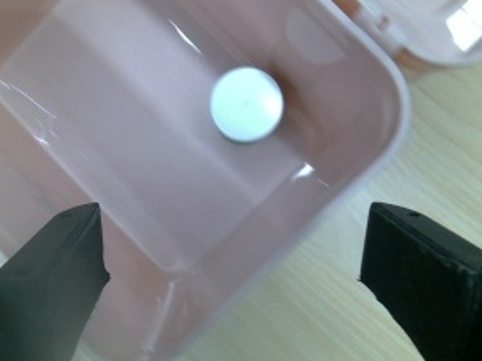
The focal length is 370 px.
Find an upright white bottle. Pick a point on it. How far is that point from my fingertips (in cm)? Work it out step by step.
Where the fingertips would meet: pixel (228, 223), depth ≈ 11.2 cm
Upright white bottle: pixel (245, 102), depth ≈ 20.2 cm
Ahead = object depth − fingertip depth = 20.2 − 11.2 = 9.0 cm
Right of the fingertips ≈ 1.6 cm
Down from the fingertips ≈ -6.2 cm
Distance = √(ahead² + right² + down²) = √(9.0² + 1.6² + (-6.2)²) = 11.0 cm
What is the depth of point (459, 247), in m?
0.07
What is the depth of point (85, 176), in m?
0.27
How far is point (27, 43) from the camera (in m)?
0.26
